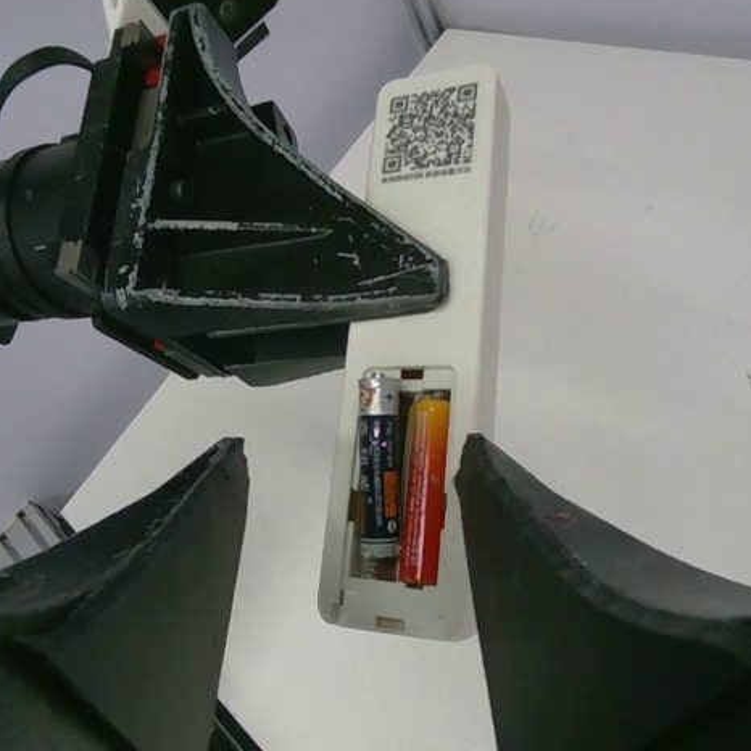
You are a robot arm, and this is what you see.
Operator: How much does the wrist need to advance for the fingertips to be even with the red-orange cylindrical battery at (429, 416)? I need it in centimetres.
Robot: 1.2
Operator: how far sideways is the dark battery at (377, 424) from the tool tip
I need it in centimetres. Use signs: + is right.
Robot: +0.5
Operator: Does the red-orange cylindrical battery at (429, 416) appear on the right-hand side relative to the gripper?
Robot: Yes
